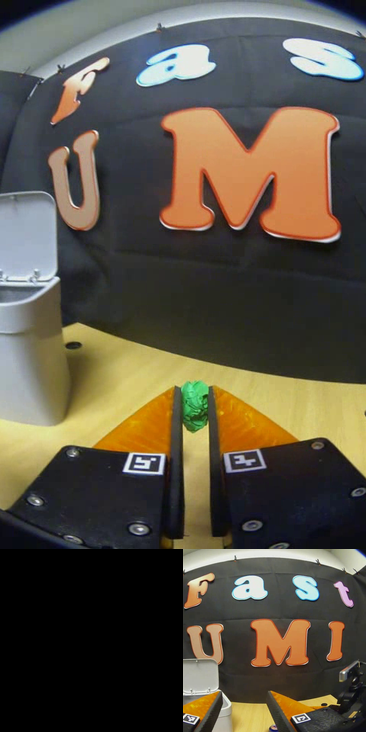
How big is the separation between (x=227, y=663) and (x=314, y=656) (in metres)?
0.604

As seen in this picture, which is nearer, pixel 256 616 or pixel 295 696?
pixel 256 616

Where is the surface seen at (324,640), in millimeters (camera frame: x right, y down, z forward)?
(361, 4, 709)

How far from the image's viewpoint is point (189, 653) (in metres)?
0.654

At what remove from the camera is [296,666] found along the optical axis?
2.329ft

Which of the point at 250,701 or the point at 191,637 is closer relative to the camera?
the point at 191,637

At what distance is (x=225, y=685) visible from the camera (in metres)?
0.710

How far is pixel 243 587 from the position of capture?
69.1 centimetres

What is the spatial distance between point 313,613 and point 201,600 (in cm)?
85.1

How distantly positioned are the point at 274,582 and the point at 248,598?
0.253 metres

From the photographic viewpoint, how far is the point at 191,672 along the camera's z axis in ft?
1.249

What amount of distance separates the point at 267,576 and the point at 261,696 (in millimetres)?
1053

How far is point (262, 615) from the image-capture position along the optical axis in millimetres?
675

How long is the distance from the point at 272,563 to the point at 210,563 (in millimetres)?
645

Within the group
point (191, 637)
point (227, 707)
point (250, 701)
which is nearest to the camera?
point (227, 707)

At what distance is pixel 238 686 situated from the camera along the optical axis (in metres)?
0.716

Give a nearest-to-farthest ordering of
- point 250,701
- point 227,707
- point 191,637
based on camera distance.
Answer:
point 227,707, point 191,637, point 250,701

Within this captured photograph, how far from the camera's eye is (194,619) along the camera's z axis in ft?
2.126

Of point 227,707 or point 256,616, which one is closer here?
point 227,707

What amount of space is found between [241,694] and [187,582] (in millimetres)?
1285

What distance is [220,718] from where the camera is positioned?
29.0 centimetres

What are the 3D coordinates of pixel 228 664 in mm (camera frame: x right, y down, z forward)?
(-310, 193, 680)

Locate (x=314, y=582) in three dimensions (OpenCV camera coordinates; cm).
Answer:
(35.3, -49.9, 70.0)
